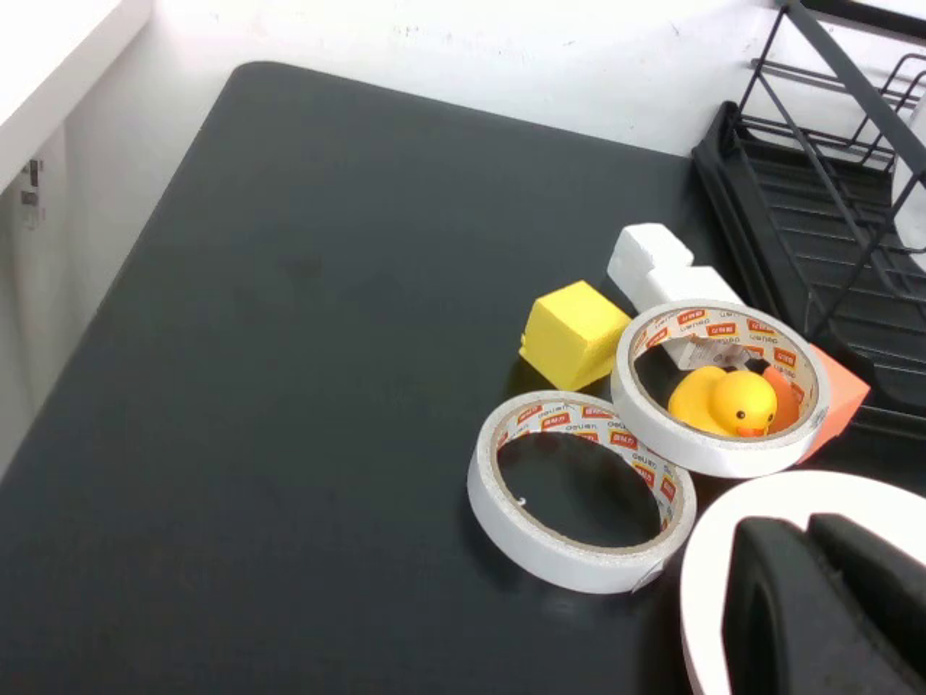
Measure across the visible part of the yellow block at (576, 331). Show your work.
Physical size ≈ 4.8 cm
Endpoints: (542, 374), (604, 298)
Size in the image = √((604 - 542)² + (374 - 298)²) = 98 px
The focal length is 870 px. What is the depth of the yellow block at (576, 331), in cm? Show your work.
Distance = focal length · physical size / size in the image = 870 · 4.8 / 98 = 42.6 cm
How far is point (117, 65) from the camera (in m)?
0.661
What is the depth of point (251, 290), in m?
0.438
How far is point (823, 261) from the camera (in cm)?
57.3
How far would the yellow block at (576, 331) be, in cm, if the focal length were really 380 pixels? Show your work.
Distance = focal length · physical size / size in the image = 380 · 4.8 / 98 = 18.6 cm
